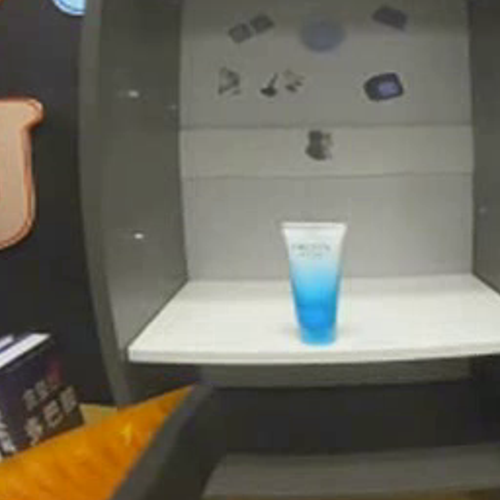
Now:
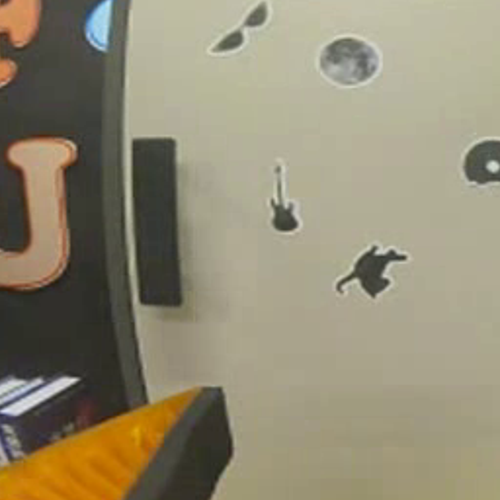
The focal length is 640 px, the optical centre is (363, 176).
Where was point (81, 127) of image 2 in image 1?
[48, 87]
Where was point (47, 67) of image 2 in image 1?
[13, 29]
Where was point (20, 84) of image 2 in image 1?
out of view
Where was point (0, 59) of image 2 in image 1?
out of view
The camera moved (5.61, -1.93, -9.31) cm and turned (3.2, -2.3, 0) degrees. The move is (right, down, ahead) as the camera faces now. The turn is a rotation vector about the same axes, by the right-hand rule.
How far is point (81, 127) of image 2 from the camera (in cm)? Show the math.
Same point in image 1: (48, 87)
Lens distortion: too large to triangulate
Estimated depth ≈ 103.6 cm
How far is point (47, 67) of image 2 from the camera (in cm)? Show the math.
Same point in image 1: (13, 29)
Lens distortion: too large to triangulate
Estimated depth ≈ 103.9 cm
